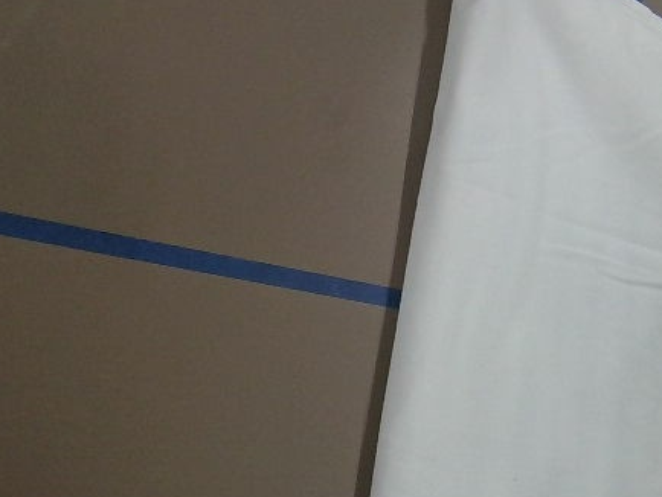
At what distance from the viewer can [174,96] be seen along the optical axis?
0.341m

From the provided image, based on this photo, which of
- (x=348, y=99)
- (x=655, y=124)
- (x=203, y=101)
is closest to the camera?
(x=203, y=101)

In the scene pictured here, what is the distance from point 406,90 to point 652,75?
0.528ft

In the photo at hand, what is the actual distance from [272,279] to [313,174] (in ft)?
0.187

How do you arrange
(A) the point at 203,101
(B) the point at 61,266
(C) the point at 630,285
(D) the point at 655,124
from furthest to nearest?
1. (D) the point at 655,124
2. (C) the point at 630,285
3. (A) the point at 203,101
4. (B) the point at 61,266

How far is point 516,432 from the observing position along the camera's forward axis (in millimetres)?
357

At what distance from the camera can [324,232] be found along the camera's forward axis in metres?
0.350

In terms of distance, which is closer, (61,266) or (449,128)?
(61,266)

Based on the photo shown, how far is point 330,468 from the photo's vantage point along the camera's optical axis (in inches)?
13.07

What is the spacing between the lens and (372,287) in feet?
1.160

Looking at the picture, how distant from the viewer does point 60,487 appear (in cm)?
30.0

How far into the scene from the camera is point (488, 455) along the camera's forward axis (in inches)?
13.81

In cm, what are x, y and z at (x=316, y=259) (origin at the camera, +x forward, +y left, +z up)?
(34.7, 0.7, -0.6)

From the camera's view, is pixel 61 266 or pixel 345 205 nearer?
pixel 61 266

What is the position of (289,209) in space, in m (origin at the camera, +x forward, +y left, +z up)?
(0.347, 0.020, 0.019)

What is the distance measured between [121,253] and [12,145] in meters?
0.066

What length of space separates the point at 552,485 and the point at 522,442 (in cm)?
2.8

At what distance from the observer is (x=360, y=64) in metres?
0.373

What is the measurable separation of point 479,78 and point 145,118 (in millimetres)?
169

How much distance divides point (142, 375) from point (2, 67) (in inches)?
5.90

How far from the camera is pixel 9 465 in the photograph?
0.297 m

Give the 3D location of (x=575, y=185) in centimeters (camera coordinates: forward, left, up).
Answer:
(39.0, -13.7, 3.5)
